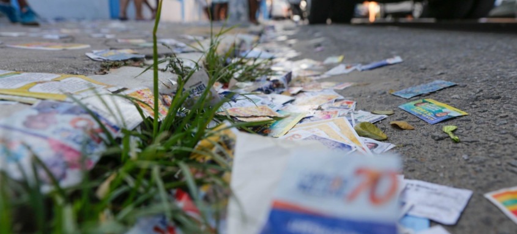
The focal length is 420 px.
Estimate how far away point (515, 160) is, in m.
0.428
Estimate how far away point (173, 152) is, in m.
0.396
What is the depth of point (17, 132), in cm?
36.2
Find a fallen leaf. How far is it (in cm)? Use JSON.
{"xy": [369, 131], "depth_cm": 54.6}
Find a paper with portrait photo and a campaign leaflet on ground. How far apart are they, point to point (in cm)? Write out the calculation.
Paper with portrait photo: pixel (340, 129), depth ≈ 55.9 cm
Campaign leaflet on ground: pixel (432, 110), depth ≈ 58.6 cm
Difference across the image ≈ 13.7 cm
Depth difference = 58.6 - 55.9 = 2.7 cm
Straight-line distance = √(difference across the image² + depth difference²) = √(13.7² + 2.7²) = 14.0 cm
